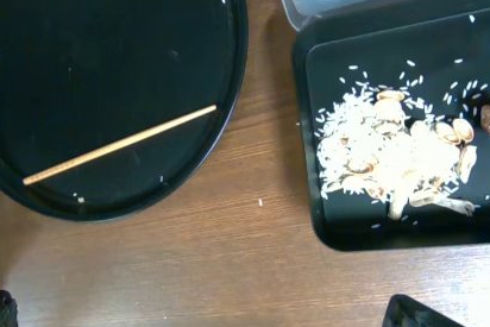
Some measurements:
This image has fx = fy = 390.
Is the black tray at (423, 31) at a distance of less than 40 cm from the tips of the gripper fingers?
Yes
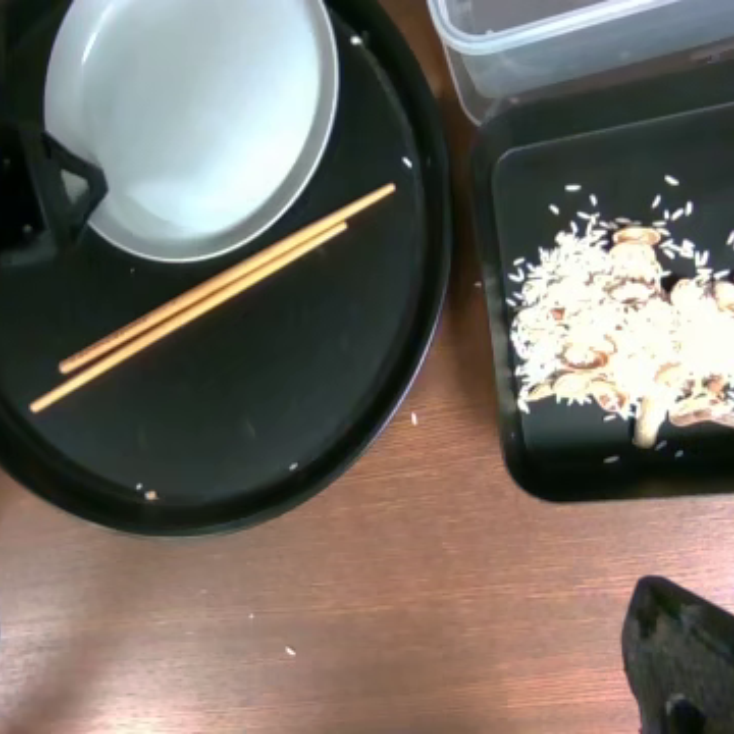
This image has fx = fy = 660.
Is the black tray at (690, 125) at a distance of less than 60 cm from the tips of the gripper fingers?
Yes
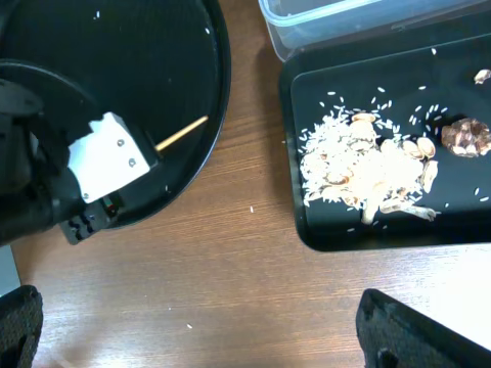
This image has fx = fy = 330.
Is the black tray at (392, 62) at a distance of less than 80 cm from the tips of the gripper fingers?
Yes
